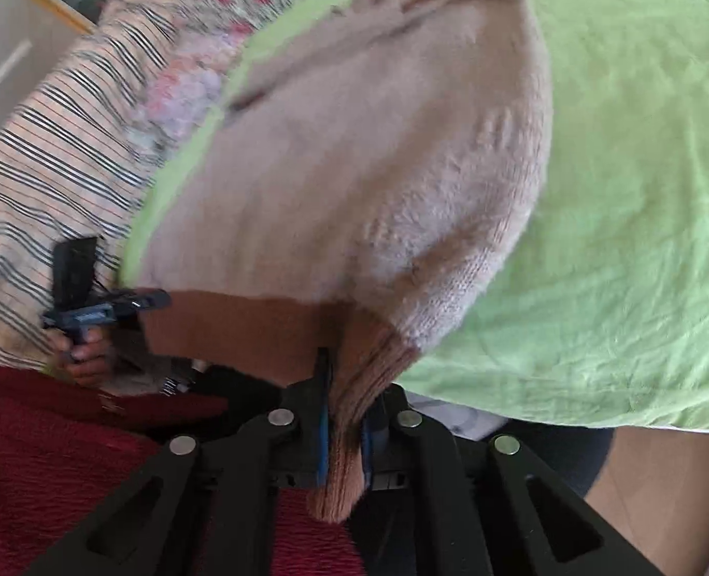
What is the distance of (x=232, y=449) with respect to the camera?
65mm

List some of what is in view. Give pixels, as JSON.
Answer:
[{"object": "green sheet", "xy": [629, 191]}, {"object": "sweater", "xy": [344, 150]}, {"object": "striped cloth", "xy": [50, 181]}]

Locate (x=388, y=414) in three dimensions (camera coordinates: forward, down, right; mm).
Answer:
(80, 34, 9)

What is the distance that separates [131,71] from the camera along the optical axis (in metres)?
0.557

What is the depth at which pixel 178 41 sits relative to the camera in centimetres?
60.5

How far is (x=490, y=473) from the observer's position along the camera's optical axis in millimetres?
62

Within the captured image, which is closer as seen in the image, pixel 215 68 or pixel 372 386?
pixel 372 386

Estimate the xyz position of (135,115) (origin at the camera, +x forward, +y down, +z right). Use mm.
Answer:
(614, -458, -580)

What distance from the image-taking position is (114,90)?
0.534 m

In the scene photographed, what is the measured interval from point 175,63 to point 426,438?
3.171ft

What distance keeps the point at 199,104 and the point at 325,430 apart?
2.740 ft

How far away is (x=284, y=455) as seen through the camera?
0.070m

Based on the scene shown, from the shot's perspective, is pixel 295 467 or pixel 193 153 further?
pixel 193 153

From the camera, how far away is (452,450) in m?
0.066

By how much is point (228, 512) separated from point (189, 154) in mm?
646

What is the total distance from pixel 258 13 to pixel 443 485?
3.037 feet

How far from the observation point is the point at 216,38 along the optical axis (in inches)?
24.10

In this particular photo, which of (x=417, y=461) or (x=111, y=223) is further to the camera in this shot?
(x=111, y=223)
